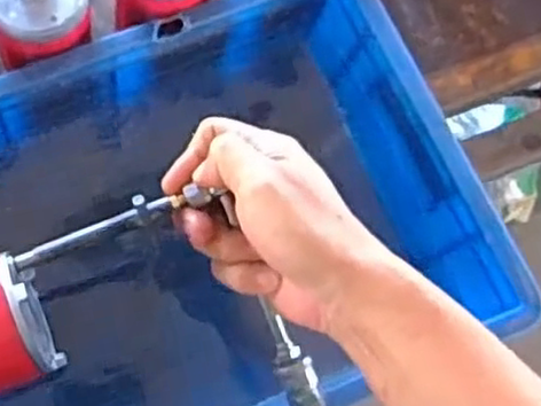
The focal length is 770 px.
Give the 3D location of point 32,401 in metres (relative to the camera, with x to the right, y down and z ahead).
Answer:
(-0.198, 0.165, 0.618)

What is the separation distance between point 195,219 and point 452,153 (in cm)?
21.0

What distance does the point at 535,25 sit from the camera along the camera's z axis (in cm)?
78.2

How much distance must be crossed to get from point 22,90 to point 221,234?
0.635 feet

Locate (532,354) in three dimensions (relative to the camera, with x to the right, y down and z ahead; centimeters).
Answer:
(46.6, 27.9, 158.7)

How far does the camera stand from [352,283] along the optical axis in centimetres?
41.8

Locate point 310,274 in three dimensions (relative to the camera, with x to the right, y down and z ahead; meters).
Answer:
(0.017, 0.037, 0.417)

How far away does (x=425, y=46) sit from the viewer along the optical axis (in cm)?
74.1

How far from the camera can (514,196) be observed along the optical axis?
4.921 feet

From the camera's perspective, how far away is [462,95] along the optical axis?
761 millimetres

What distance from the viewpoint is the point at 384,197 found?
683mm

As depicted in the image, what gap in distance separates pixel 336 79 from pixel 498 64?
0.588 ft

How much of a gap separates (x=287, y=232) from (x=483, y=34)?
43.3cm

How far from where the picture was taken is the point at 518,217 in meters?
1.549

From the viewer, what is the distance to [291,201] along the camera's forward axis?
0.415 metres

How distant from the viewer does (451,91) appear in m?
0.754

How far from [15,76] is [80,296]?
227mm
